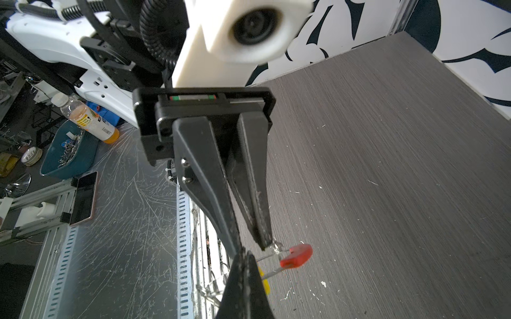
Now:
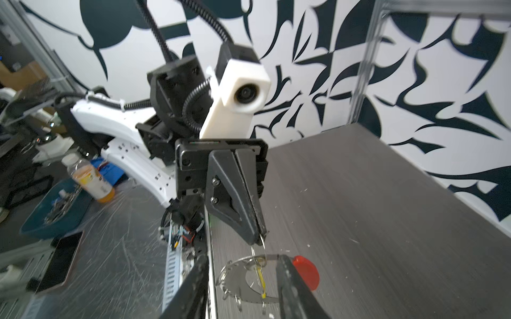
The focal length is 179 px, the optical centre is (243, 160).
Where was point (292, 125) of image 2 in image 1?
[314, 41]
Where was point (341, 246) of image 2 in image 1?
[357, 188]
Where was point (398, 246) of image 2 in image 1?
[424, 189]
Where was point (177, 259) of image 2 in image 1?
[186, 198]
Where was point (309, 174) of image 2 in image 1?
[329, 107]
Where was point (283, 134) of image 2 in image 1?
[301, 55]
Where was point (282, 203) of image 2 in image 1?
[294, 141]
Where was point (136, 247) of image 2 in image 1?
[147, 186]
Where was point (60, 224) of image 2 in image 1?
[74, 166]
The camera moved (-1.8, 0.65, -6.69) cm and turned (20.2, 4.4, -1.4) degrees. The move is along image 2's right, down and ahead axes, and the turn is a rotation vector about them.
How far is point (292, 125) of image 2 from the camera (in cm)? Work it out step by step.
Match in image 1: (314, 41)
Lens distortion: small, but non-square pixels can throw off triangulation
Depth by eye ~ 82.7 cm
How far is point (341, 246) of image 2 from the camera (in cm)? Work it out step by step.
Match in image 1: (357, 188)
Lens distortion: small, but non-square pixels can throw off triangulation
Depth by eye ~ 46.3 cm
